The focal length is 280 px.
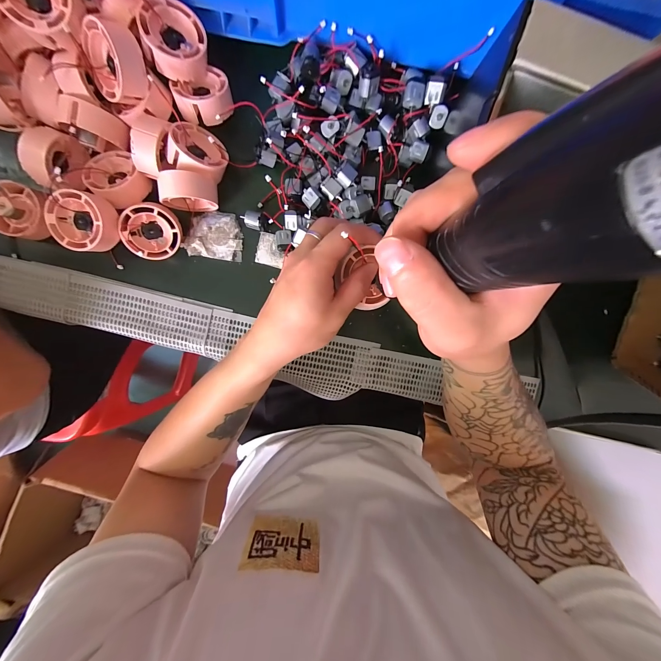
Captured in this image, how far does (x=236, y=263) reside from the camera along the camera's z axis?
1.077 ft

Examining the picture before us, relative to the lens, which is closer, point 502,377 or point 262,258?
point 502,377

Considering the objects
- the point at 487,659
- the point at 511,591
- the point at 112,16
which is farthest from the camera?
the point at 112,16

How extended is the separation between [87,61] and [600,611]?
59.0cm

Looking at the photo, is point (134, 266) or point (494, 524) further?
point (134, 266)

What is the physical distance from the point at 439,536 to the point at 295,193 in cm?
36.7

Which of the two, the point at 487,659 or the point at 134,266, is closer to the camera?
the point at 487,659

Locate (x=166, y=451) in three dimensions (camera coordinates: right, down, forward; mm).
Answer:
(-170, 126, 289)

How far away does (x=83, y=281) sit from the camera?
1.053ft

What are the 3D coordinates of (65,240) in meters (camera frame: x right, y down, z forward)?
(-0.258, -0.087, 0.270)

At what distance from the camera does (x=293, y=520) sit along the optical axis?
257 millimetres

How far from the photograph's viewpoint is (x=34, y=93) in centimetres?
25.2

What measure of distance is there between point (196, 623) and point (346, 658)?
3.62 inches

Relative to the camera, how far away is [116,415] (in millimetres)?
698

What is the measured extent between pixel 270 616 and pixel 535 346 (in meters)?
0.388

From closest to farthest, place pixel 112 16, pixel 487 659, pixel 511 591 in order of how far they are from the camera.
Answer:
pixel 487 659 → pixel 511 591 → pixel 112 16

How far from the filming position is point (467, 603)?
196 millimetres

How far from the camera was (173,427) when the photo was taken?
11.41 inches

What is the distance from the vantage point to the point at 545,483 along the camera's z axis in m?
0.262

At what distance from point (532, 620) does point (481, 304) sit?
0.743 ft

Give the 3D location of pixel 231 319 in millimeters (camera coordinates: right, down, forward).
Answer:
(-120, -14, 337)

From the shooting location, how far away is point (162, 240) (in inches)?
11.96

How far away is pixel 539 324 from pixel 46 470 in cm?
119.3
